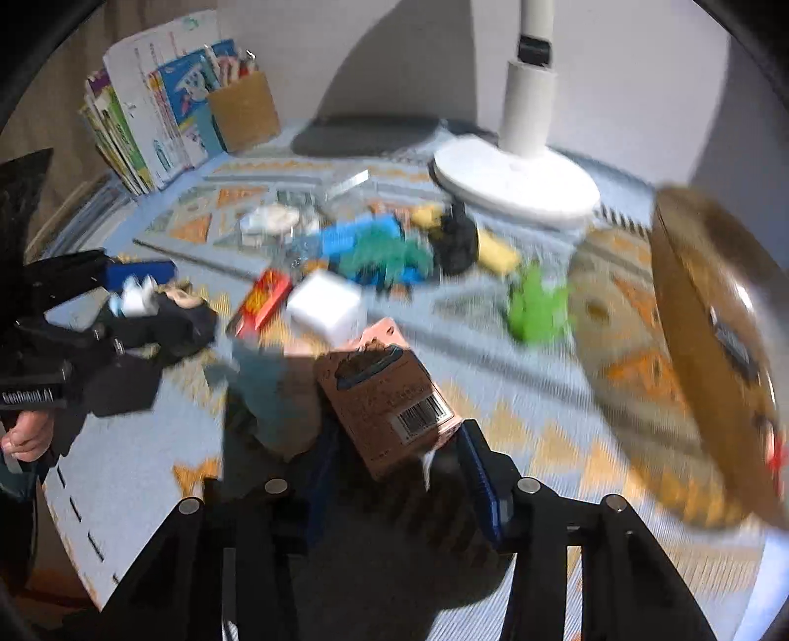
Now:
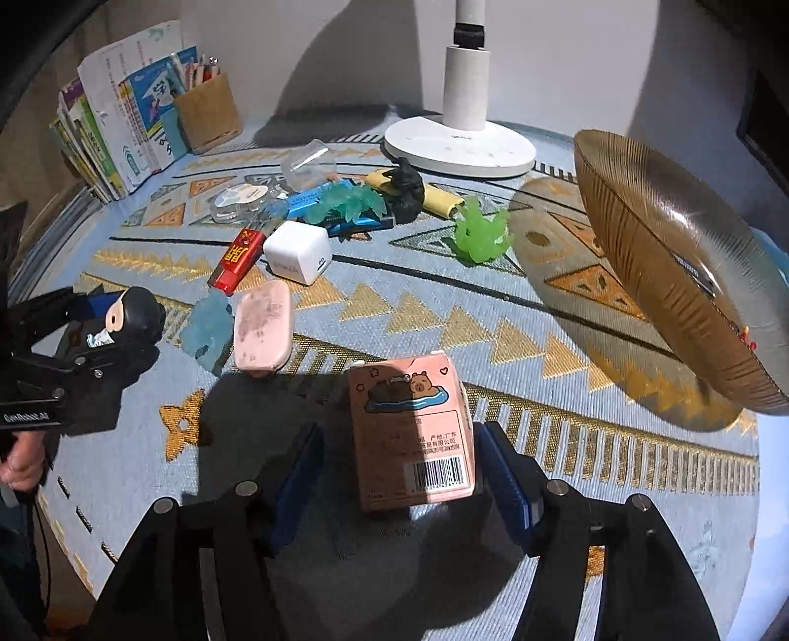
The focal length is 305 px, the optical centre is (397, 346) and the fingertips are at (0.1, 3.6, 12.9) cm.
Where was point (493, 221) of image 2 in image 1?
[554, 294]
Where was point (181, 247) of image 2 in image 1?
[203, 272]
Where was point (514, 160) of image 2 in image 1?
[577, 204]
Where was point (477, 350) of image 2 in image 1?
[516, 458]
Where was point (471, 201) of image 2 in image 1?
[529, 262]
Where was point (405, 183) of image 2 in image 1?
[458, 235]
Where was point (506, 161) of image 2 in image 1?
[568, 205]
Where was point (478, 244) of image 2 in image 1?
[534, 324]
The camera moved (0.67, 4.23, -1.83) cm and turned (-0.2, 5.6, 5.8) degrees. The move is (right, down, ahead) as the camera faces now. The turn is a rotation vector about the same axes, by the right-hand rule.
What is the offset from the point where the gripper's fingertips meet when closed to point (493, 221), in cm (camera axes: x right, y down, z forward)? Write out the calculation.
In image 1: (554, 294)
Lens distortion: too large to triangulate
Depth by eye ~ 17.3 cm
Right of the camera ~ 6.1 cm
Down from the camera ~ -7.9 cm
From the fingertips = (right, down, depth) - fingertips = (6.1, -7.9, 17.3) - (0.1, 3.6, 12.9) = (6.0, -11.5, 4.4) cm
Between the fingers? no
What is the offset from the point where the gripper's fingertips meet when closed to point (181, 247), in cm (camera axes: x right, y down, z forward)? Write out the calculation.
In image 1: (203, 272)
Lens distortion: too large to triangulate
Depth by eye ~ 20.1 cm
Right of the camera ~ -18.4 cm
Down from the camera ~ -8.5 cm
From the fingertips = (right, down, depth) - fingertips = (-18.4, -8.5, 20.1) - (0.1, 3.6, 12.9) = (-18.5, -12.1, 7.2) cm
Between the fingers? no
